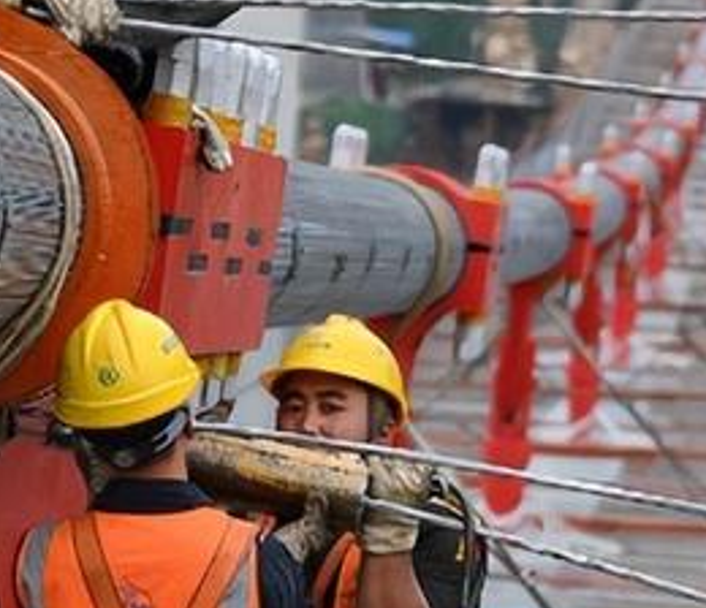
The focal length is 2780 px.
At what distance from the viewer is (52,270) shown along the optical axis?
289cm

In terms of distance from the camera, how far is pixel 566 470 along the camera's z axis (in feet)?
38.8

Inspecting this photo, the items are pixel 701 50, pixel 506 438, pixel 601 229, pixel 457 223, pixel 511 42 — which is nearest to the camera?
pixel 457 223

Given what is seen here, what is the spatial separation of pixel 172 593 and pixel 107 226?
0.40 m

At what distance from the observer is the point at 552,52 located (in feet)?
184

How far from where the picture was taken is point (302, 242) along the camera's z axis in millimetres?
4340

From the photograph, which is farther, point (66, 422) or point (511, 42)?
point (511, 42)

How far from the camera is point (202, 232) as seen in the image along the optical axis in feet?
11.0

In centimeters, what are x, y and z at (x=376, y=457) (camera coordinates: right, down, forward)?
(3, 19, 340)

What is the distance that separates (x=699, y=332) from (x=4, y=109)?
44.1 feet

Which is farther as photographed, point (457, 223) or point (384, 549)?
point (457, 223)

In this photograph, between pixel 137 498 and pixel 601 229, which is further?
pixel 601 229

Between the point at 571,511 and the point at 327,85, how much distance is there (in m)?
35.1

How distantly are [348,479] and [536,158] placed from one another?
15.8 metres

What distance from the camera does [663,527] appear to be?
10545mm

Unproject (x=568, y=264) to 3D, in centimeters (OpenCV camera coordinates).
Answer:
(78, -14, 997)

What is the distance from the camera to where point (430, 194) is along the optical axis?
19.4 feet

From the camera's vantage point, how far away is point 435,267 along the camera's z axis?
225 inches

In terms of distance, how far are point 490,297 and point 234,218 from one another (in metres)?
2.81

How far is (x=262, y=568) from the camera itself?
10.2 feet

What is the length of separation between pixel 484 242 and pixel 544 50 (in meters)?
49.9

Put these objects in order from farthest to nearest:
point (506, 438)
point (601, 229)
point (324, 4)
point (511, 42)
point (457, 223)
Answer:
point (511, 42)
point (601, 229)
point (506, 438)
point (457, 223)
point (324, 4)

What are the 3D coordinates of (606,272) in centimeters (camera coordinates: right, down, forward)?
(133, -16, 1456)
